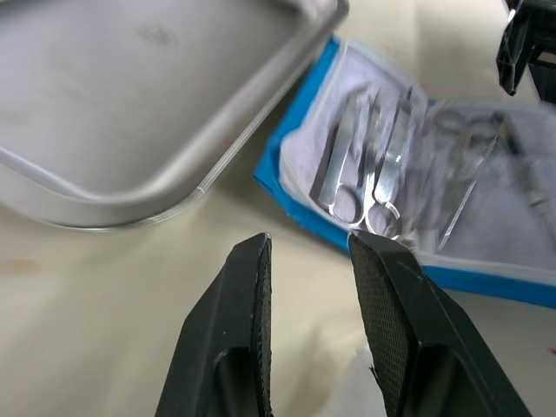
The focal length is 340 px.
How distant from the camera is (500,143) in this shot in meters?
0.219

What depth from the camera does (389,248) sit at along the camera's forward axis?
0.262 feet

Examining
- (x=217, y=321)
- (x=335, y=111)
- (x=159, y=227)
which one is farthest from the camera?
(x=335, y=111)

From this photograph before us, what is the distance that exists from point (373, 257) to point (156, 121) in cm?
15.3

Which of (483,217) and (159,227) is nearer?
(159,227)

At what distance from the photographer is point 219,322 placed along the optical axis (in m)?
0.062

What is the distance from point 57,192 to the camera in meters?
0.135

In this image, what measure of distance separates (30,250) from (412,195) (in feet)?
0.602

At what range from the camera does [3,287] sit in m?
0.119

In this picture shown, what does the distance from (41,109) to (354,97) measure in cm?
18.5

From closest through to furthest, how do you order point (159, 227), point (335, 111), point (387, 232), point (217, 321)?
1. point (217, 321)
2. point (159, 227)
3. point (387, 232)
4. point (335, 111)

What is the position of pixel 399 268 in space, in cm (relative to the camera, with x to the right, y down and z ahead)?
(2.5, 1.3, 7.2)

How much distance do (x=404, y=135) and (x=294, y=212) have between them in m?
0.108

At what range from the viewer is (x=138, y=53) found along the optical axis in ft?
0.724

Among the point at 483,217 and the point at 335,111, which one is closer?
the point at 483,217

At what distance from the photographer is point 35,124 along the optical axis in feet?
0.547

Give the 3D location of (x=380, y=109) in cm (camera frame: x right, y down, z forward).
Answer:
(6.9, -6.7, 23.2)

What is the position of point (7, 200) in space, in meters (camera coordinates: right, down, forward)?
(-0.100, -0.003, 0.123)

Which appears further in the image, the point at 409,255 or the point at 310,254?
the point at 310,254

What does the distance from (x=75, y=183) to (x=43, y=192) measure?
0.070 feet

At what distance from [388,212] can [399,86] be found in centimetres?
12.5

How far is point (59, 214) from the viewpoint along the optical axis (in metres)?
0.127

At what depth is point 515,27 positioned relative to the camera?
23.9cm
